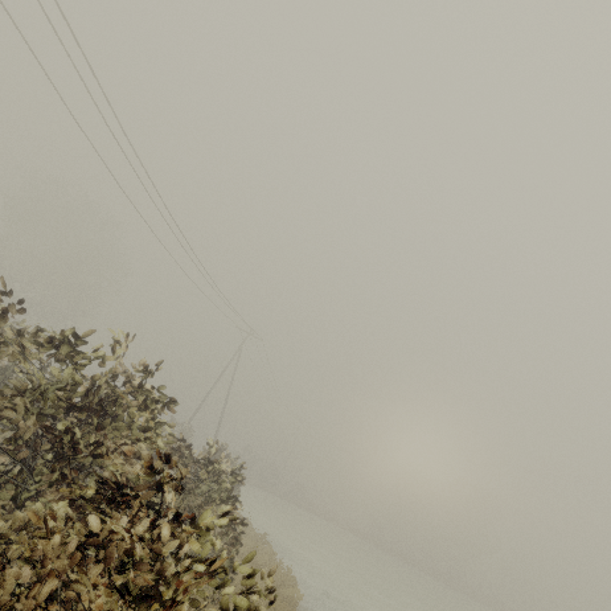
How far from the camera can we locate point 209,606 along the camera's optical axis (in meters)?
8.19

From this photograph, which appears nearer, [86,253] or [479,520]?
[86,253]

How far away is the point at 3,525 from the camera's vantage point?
3.03m

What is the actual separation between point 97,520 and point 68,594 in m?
1.08

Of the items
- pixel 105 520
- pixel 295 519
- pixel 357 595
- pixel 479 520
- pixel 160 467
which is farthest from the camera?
pixel 479 520

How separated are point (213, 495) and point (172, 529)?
227 inches

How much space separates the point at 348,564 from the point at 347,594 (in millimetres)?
12063

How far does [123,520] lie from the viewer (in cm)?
253

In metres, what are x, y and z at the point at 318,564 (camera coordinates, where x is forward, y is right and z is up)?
(22.34, 0.79, -14.09)

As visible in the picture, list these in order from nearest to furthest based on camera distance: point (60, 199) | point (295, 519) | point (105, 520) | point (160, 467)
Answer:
point (105, 520)
point (160, 467)
point (295, 519)
point (60, 199)

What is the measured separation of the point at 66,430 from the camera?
4.68 m

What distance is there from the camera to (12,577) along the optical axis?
2.66m

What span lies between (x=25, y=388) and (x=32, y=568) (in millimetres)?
3572

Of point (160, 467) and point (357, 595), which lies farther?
point (357, 595)

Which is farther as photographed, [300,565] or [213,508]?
[300,565]

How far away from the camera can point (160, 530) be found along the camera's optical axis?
2.93m
